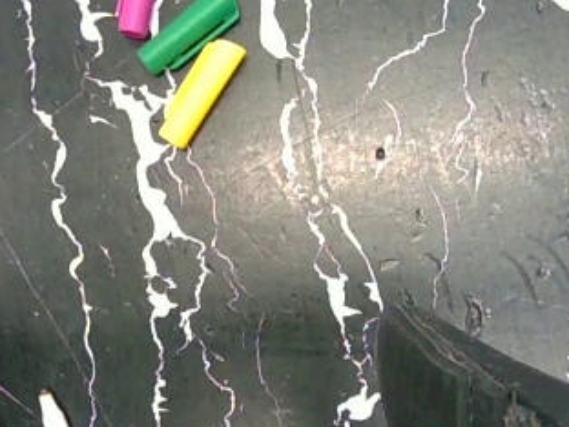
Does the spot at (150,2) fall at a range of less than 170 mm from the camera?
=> no
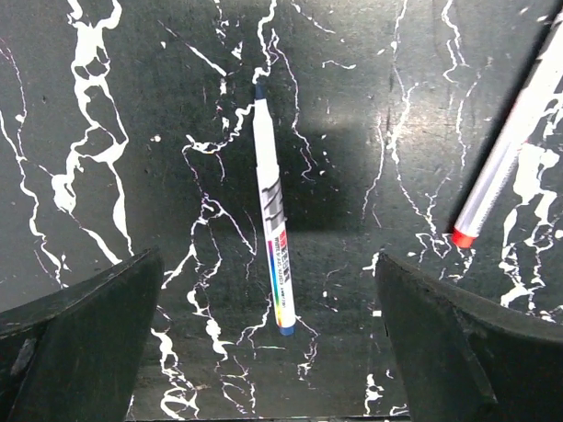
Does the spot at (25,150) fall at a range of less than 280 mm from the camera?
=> yes
